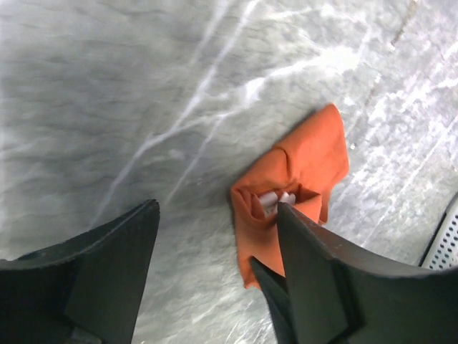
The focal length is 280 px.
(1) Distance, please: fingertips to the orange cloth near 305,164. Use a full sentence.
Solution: The separation between the fingertips and the orange cloth near 305,164 measures 7.2 cm.
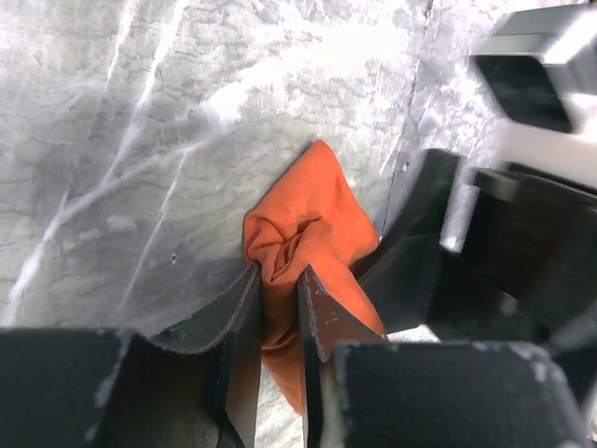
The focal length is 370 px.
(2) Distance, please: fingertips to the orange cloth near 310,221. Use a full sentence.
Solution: The separation between the fingertips and the orange cloth near 310,221 measures 2.6 cm.
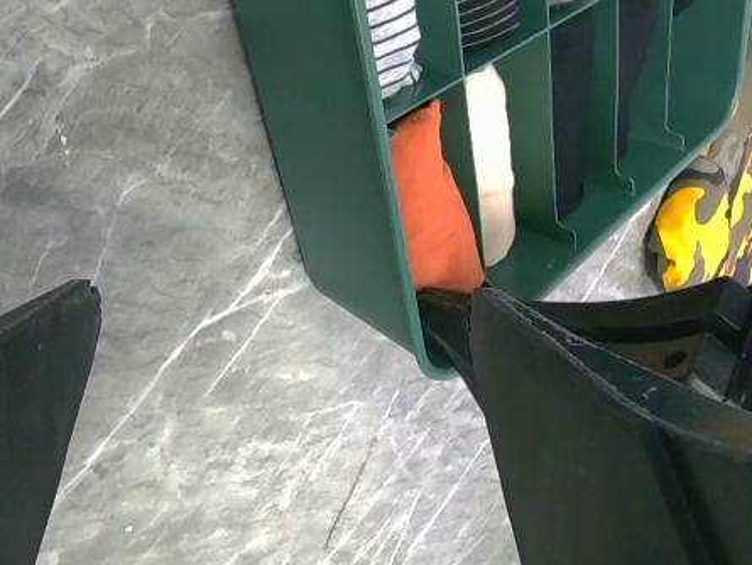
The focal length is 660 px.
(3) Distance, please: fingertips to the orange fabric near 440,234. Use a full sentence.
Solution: The separation between the fingertips and the orange fabric near 440,234 measures 13.1 cm.
